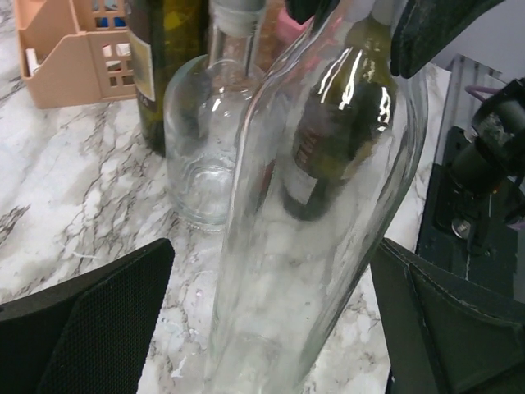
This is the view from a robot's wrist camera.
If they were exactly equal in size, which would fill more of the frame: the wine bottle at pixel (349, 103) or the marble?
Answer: The wine bottle.
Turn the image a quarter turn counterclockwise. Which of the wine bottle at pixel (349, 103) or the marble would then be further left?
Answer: The wine bottle.
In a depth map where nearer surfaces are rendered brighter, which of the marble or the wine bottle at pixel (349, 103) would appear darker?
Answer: The marble.
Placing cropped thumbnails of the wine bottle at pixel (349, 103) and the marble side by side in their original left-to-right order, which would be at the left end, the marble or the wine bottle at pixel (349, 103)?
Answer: The marble.
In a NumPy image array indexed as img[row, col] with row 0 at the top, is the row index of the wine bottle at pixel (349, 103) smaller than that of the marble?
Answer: Yes.
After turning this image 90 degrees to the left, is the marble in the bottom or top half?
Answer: Bottom.
